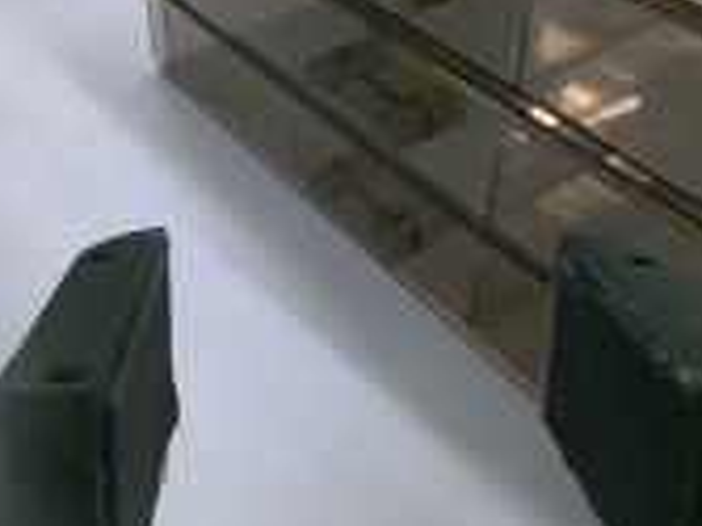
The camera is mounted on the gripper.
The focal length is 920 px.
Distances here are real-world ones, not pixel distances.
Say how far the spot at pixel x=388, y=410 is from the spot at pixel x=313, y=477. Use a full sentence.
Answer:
The segment joining the spot at pixel x=388, y=410 and the spot at pixel x=313, y=477 has a length of 2.5 cm.
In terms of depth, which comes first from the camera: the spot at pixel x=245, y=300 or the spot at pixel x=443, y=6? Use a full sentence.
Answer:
Of the spot at pixel x=443, y=6 and the spot at pixel x=245, y=300, the one nearer the lens is the spot at pixel x=443, y=6.
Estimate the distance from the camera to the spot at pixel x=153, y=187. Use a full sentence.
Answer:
As far as I can tell, the spot at pixel x=153, y=187 is 26.7 cm from the camera.
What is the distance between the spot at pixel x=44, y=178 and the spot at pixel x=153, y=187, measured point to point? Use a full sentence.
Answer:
Measured point to point, the spot at pixel x=44, y=178 and the spot at pixel x=153, y=187 are 3.4 cm apart.
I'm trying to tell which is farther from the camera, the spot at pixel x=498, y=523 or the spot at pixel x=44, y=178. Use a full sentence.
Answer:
Between the spot at pixel x=44, y=178 and the spot at pixel x=498, y=523, the one that lies farther from the camera is the spot at pixel x=44, y=178.
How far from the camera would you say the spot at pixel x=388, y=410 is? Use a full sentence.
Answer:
Along the camera's viewing axis, the spot at pixel x=388, y=410 is 21.2 cm out.
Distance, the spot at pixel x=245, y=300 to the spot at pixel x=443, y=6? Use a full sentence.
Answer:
The segment joining the spot at pixel x=245, y=300 and the spot at pixel x=443, y=6 has a length of 9.2 cm.
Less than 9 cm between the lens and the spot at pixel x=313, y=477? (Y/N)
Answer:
N.
